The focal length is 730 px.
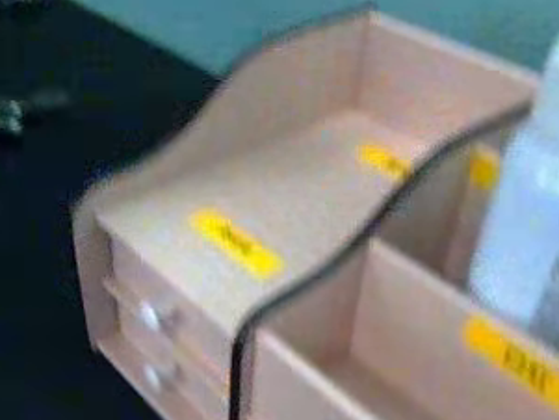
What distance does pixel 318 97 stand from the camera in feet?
1.316

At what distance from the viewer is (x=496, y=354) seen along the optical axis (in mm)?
256

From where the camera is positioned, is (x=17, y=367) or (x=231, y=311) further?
(x=17, y=367)

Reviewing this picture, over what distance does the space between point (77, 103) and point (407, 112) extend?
12.05 inches

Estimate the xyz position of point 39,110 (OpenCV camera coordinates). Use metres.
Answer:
(-0.115, -0.048, 0.347)

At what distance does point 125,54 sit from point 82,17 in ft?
0.334

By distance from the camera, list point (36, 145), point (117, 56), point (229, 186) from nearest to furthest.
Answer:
point (229, 186)
point (36, 145)
point (117, 56)

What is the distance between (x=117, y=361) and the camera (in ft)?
1.161

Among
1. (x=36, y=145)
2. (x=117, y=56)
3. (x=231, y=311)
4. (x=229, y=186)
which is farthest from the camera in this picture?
(x=117, y=56)

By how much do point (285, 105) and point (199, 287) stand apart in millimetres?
131

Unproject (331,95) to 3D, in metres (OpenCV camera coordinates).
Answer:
(0.027, -0.061, 0.408)

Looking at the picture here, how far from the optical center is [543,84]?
0.232 m

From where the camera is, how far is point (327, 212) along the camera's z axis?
341mm

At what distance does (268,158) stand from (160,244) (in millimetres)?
87

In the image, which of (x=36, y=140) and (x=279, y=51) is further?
(x=36, y=140)

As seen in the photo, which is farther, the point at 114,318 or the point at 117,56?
the point at 117,56

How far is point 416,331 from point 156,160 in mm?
142

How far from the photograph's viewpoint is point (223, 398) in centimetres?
29.5

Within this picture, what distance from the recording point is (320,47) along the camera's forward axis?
0.384 meters

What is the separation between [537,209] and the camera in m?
0.237

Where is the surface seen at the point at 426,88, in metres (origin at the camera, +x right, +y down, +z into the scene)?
(0.073, -0.060, 0.386)

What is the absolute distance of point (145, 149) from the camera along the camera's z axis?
0.547m

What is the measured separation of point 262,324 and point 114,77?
16.97 inches
